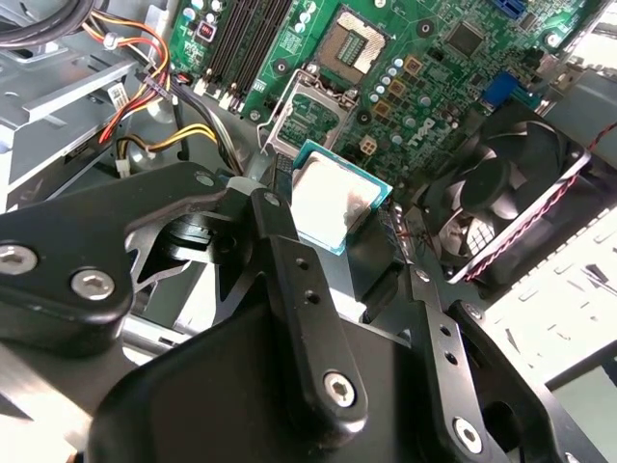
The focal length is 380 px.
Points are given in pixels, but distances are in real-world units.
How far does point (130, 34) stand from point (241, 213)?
234mm

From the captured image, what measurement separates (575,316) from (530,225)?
333 millimetres

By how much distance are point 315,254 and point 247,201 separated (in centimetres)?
3.4

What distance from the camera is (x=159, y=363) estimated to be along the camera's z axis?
0.063 m

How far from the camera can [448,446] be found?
2.63 inches

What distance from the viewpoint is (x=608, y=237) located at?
0.172 meters

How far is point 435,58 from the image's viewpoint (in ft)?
0.895

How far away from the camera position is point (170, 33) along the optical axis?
0.279 meters

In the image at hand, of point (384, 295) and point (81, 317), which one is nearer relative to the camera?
point (81, 317)

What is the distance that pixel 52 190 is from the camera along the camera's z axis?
0.255m

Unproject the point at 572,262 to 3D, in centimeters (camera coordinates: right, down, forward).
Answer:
(12.7, 1.6, 18.1)

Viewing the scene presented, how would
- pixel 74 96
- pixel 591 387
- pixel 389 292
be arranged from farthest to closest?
pixel 591 387 > pixel 74 96 > pixel 389 292

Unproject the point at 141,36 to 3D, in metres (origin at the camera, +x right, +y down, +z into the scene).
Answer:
(-0.120, -0.140, 0.274)

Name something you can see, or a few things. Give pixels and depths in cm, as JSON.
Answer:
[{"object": "cpu", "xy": [337, 198], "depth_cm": 14.7}, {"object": "socket", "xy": [310, 120], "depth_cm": 30.6}, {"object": "fan", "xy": [501, 203], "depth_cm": 21.0}]

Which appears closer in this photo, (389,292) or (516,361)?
(516,361)

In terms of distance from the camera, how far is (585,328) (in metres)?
0.441

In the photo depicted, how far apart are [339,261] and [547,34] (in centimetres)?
21.4

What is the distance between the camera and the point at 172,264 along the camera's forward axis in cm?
11.1
